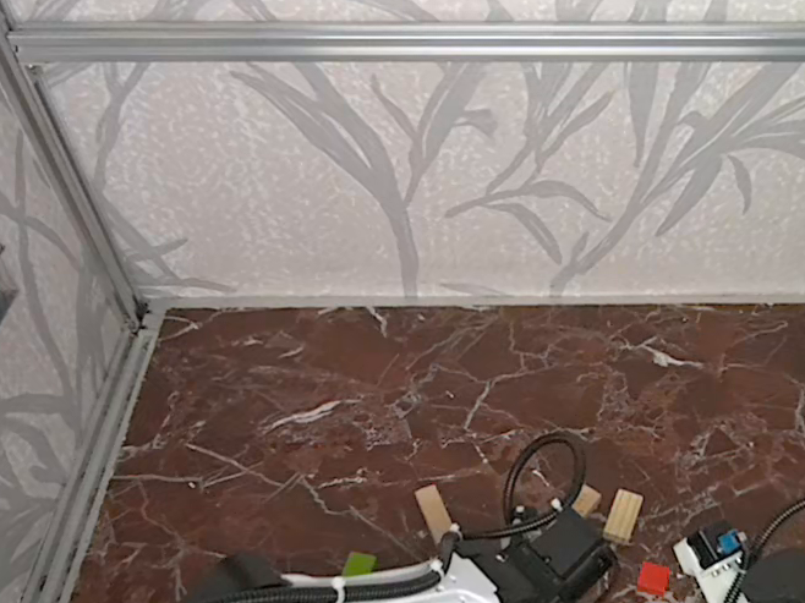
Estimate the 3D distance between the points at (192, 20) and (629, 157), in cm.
52.0
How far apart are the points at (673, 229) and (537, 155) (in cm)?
21.6
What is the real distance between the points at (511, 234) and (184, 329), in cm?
46.3
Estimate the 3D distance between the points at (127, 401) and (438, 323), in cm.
41.3
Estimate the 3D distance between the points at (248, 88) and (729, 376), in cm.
68.1
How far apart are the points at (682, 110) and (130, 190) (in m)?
0.69
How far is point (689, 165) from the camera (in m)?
1.13
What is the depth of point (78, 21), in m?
0.96
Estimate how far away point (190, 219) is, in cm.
117.7
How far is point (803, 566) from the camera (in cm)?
63.1
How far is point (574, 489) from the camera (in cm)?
77.0
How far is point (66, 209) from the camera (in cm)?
111.0
